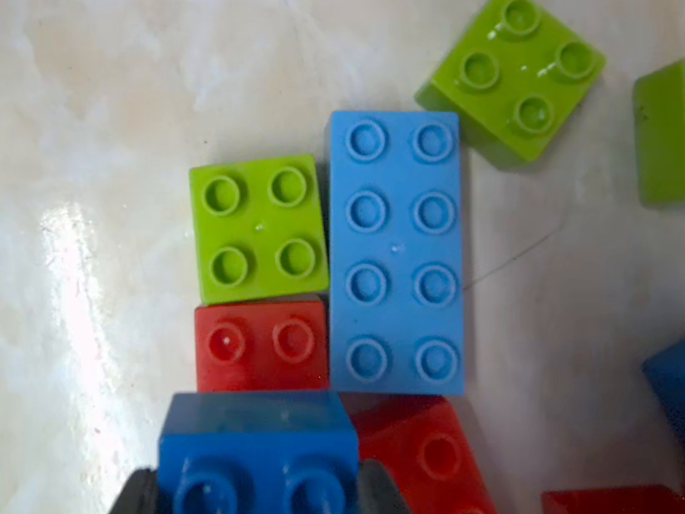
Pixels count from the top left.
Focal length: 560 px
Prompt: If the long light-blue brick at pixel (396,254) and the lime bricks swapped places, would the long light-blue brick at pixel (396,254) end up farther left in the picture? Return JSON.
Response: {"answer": "no"}

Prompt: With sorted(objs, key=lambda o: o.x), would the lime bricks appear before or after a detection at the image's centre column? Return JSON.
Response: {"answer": "after"}

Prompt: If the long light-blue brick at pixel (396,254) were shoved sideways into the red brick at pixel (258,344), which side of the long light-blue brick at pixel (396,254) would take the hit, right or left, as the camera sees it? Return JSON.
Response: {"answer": "left"}

